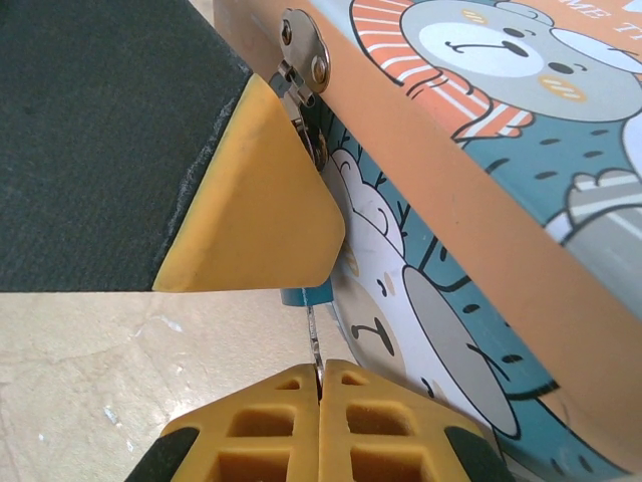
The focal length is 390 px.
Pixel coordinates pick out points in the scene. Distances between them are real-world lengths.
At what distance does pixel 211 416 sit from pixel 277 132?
0.162 feet

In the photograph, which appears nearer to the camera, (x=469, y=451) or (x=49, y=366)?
(x=469, y=451)

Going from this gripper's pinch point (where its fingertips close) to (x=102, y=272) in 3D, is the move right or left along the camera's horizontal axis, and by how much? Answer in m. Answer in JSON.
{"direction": "left", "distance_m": 0.028}

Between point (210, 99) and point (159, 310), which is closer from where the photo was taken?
point (210, 99)

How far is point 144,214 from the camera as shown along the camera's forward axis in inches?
2.02

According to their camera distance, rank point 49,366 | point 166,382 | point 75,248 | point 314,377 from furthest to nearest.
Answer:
point 49,366 → point 166,382 → point 314,377 → point 75,248

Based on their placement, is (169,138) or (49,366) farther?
(49,366)

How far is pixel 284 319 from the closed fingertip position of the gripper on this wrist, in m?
0.082

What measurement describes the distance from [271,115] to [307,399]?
0.166 ft

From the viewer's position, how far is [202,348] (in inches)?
7.01

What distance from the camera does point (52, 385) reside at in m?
0.191

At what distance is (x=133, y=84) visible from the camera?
49 millimetres

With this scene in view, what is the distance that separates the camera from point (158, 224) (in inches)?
2.06

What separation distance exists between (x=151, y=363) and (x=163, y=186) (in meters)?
0.156

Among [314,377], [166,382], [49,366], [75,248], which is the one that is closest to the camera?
[75,248]

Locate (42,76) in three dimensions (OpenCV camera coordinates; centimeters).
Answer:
(-3.2, -1.9, 4.5)

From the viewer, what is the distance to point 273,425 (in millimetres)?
74

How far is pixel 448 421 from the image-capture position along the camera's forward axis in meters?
0.066

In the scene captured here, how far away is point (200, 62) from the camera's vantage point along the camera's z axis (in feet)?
0.174

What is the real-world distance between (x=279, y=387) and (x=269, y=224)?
0.035 metres

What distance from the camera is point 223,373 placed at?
17.0 centimetres

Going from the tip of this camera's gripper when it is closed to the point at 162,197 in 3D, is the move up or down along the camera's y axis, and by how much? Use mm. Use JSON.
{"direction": "up", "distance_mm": 41}

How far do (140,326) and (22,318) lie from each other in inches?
3.23

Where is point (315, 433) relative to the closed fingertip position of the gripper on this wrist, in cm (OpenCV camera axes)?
(-0.2, -0.4, -3.1)

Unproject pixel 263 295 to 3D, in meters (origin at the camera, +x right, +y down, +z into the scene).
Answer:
(-0.028, 0.026, 0.182)

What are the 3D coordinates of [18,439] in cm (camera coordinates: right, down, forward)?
(-14.3, 9.4, 18.3)
